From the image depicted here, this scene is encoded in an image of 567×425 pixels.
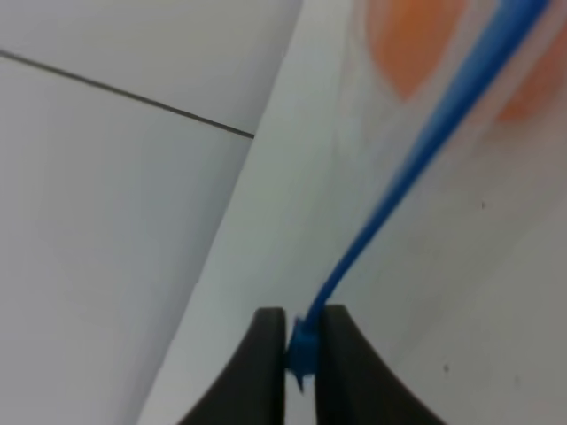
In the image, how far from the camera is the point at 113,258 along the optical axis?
449mm

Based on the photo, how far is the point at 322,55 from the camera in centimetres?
35.5

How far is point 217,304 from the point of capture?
0.42 meters

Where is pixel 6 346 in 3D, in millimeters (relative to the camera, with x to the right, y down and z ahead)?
(-236, 110, 455)

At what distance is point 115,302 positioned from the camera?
1.529 feet

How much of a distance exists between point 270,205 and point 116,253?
0.15 metres

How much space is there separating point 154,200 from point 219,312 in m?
0.11

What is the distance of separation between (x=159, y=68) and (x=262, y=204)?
0.418 ft

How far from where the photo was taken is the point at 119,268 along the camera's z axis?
0.45 metres

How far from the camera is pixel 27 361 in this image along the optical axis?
0.47 m

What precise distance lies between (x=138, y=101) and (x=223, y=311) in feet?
0.56

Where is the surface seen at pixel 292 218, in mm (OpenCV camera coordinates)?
(3, 2, 357)

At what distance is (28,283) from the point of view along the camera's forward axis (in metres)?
0.44

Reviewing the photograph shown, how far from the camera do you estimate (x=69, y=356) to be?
475mm

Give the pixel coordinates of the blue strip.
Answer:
[417,159]
